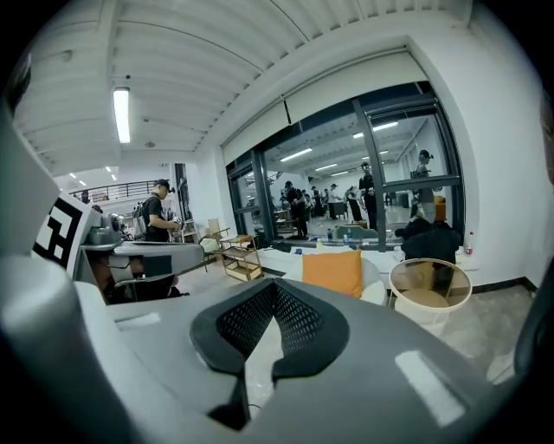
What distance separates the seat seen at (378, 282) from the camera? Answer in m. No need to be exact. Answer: 0.8
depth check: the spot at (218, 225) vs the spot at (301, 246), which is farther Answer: spot at (218, 225)
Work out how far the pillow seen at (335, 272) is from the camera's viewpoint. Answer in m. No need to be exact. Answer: 1.0
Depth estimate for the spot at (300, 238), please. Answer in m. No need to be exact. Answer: 2.2
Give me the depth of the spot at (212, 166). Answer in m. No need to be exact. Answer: 2.6
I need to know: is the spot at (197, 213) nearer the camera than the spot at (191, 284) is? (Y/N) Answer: N
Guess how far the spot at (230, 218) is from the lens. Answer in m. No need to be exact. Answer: 2.8
